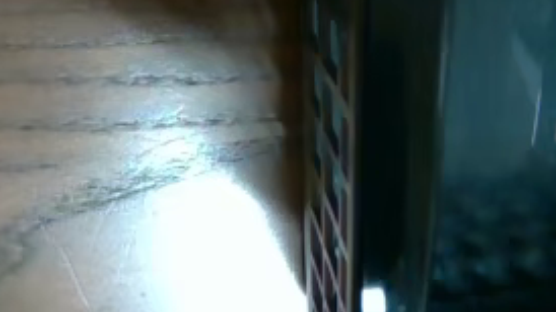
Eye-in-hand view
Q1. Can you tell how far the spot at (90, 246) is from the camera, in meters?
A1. Around 0.154 m.

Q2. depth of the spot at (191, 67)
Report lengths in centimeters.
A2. Around 14.0 cm.

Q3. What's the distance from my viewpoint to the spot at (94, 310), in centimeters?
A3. Around 16.2 cm.

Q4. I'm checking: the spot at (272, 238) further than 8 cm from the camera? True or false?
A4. True.

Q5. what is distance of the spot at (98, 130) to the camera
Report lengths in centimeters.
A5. Around 14.1 cm.

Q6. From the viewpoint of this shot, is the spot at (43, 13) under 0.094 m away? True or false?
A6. False.

